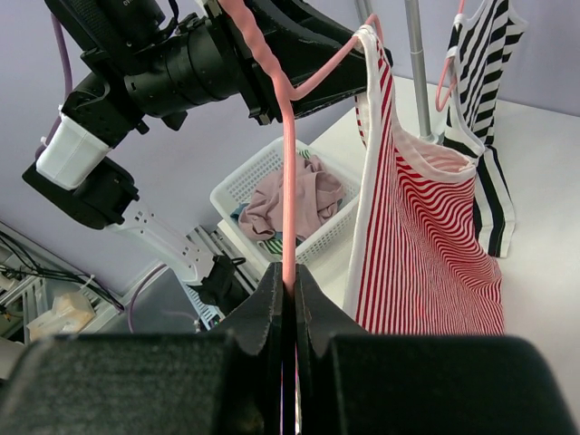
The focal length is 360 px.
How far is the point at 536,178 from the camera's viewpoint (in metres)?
0.686

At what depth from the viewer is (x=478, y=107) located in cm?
70.8

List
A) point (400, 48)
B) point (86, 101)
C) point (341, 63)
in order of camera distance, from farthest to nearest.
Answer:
point (400, 48) > point (86, 101) > point (341, 63)

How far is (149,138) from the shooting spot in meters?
0.821

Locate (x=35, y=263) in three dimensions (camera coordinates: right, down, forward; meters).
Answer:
(-0.594, 0.097, 0.809)

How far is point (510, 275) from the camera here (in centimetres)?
59.6

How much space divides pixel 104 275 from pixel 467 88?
91.8cm

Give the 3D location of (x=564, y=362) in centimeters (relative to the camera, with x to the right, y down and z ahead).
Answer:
(38.3, 20.0, 49.6)

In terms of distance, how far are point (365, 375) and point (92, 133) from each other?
1.303 ft

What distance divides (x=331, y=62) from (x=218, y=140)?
734 mm

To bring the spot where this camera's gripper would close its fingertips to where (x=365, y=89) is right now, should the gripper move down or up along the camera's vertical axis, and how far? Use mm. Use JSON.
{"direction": "up", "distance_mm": 113}

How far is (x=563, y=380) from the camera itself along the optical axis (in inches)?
19.11

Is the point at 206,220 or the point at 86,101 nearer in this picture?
the point at 86,101

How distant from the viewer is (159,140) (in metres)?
0.836

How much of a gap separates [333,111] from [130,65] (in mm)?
874

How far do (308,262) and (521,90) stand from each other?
620 millimetres

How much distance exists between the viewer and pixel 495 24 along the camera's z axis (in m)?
0.582

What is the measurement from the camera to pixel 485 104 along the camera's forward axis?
2.308 ft

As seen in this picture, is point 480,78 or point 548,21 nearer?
point 480,78

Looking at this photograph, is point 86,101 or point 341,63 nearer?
point 341,63

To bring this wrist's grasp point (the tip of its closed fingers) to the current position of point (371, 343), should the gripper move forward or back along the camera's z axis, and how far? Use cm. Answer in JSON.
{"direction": "back", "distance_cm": 11.7}

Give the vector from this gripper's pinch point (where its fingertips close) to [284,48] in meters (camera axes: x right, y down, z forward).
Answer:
(-0.005, -0.134, 0.085)

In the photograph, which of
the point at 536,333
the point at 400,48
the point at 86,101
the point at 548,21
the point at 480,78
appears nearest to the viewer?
the point at 86,101

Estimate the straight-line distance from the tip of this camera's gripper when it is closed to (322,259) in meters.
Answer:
0.629

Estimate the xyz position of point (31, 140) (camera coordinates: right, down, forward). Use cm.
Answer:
(-51.8, -16.1, 69.2)

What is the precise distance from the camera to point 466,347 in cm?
3.2

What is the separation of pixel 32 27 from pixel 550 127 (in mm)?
1023
